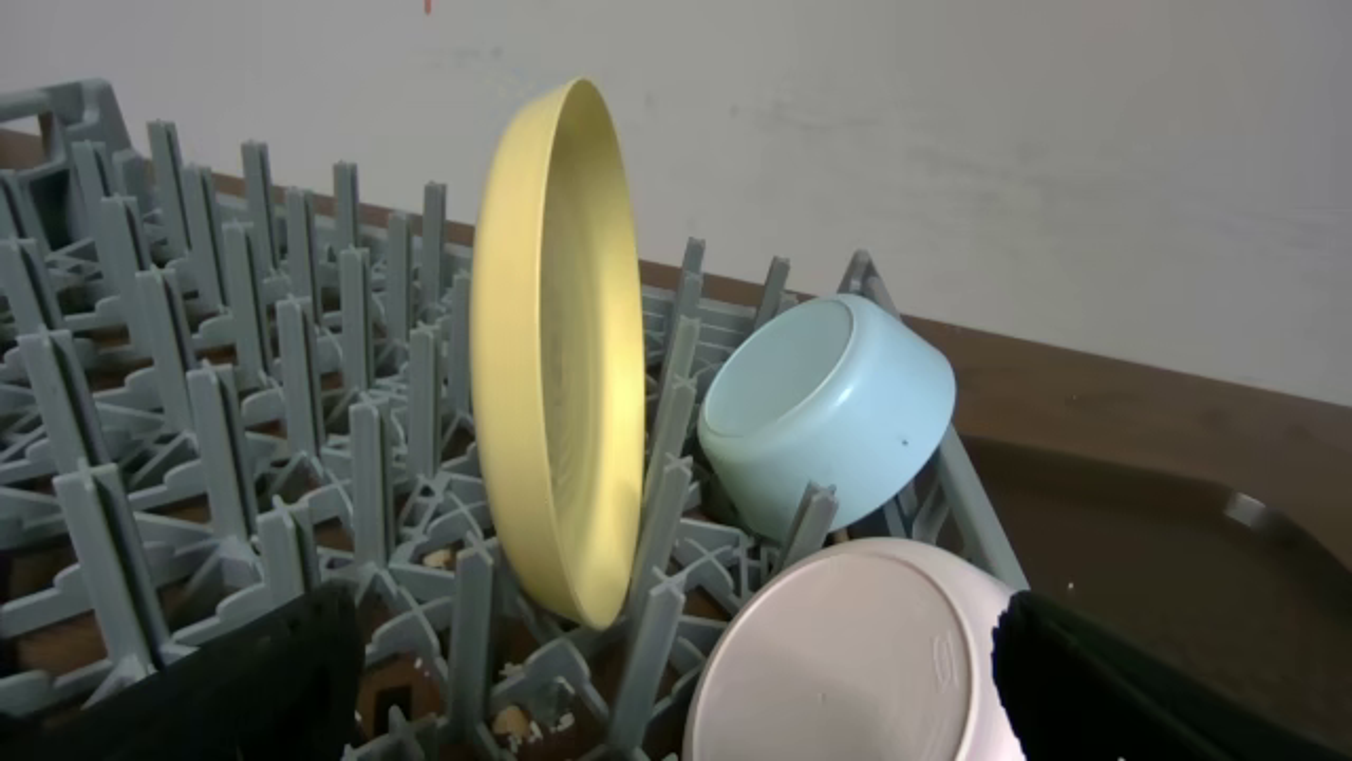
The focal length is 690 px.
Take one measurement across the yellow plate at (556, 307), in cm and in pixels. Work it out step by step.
Actual span: about 14.6 cm
Edge pixels: (557, 89), (557, 611)
Span in the image = 611 - 89 = 522 px
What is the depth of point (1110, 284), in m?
0.62
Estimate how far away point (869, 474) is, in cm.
26.6
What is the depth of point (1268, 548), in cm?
43.2
